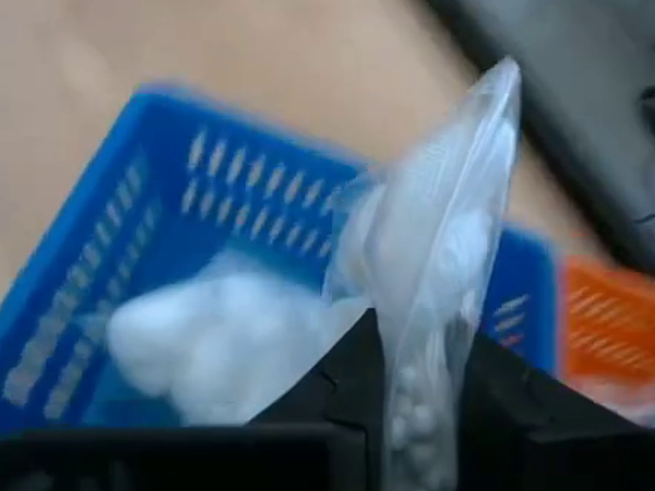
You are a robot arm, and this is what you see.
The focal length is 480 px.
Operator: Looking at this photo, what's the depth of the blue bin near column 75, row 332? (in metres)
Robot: 0.136 meters
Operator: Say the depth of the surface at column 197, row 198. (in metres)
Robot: 0.178 meters
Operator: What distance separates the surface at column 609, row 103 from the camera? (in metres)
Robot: 1.727 meters
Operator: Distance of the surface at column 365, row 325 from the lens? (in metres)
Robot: 0.095 meters
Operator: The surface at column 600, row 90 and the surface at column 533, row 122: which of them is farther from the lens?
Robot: the surface at column 600, row 90
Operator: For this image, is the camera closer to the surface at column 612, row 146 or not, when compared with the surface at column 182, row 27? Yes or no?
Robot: no
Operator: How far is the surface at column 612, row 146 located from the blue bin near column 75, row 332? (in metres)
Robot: 1.873 meters
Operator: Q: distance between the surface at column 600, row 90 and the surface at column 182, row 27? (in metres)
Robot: 1.930 meters
